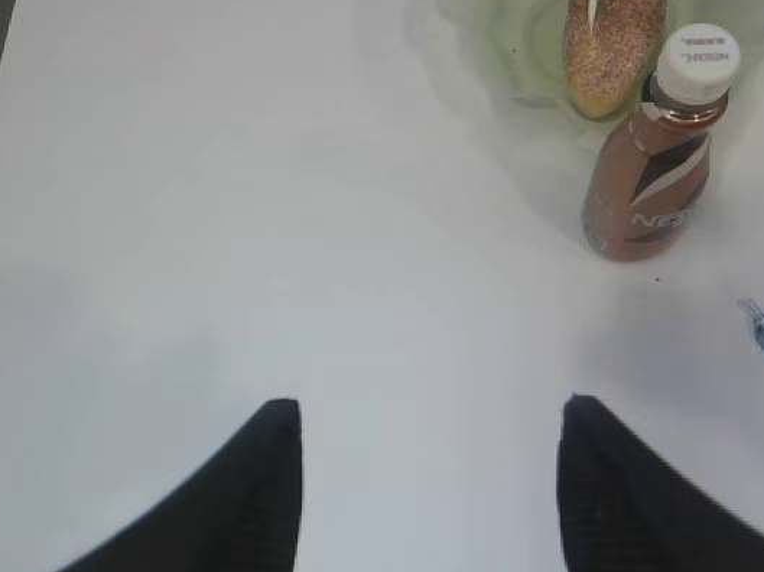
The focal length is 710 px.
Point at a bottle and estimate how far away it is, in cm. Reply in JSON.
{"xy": [652, 168], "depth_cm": 34.7}
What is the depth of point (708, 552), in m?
0.075
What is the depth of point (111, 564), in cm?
7.2
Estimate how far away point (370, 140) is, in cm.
48.7
